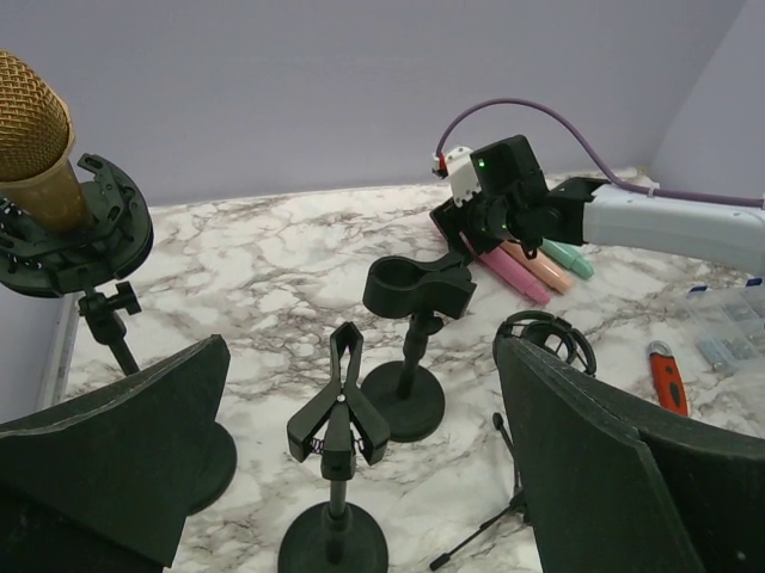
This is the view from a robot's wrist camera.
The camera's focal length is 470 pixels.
Prompt: To push the gold microphone off the farther of the photo's left and right edges, which side of it do I poke, left or right?
Response: left

Prompt: Gripper's leading side when heading for the gold microphone, camera view: right or left?
Response: left

